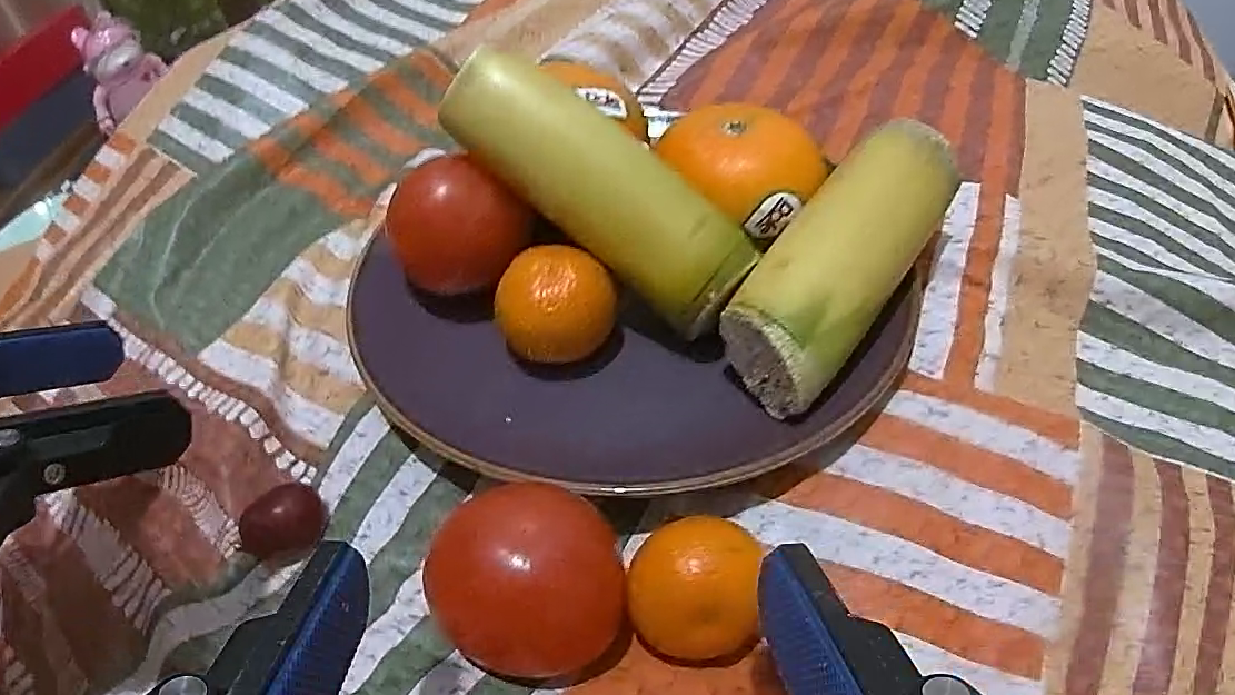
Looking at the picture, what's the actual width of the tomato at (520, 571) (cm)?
4.5
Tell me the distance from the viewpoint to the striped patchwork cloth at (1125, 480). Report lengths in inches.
6.1
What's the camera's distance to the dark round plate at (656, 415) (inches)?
7.7
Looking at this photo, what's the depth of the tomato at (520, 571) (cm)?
14.1
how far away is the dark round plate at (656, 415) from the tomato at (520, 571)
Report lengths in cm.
7.2
